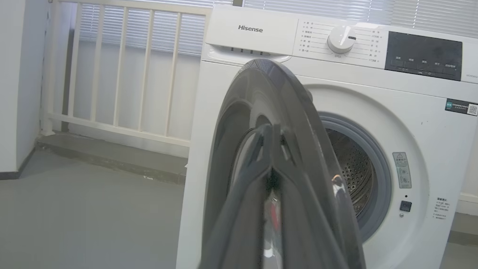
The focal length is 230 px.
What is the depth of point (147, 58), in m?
1.227
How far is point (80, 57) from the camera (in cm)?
128.7
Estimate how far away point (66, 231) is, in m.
0.755
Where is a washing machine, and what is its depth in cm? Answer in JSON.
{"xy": [392, 78], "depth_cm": 43.2}
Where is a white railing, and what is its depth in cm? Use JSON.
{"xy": [51, 116], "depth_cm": 129.4}
